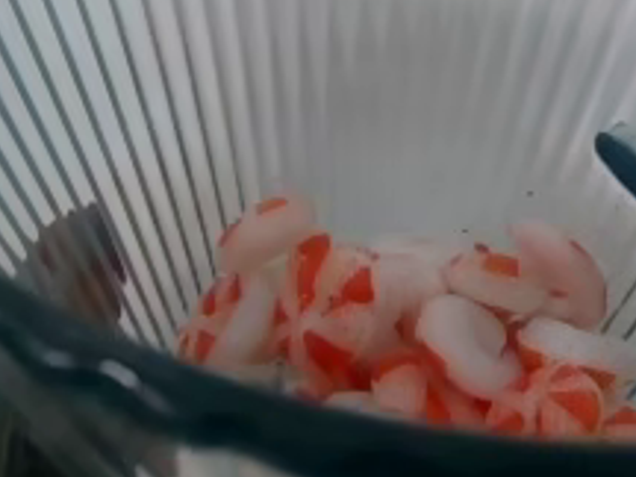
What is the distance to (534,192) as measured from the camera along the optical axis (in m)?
0.16

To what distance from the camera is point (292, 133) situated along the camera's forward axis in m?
0.15

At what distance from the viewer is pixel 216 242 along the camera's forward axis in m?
0.15

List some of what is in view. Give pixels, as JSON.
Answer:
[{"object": "solid", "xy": [419, 328]}]

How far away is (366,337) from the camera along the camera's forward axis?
0.445 ft

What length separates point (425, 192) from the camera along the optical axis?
15.9 centimetres

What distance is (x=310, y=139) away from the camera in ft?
0.51

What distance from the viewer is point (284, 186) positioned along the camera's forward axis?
15.7 cm
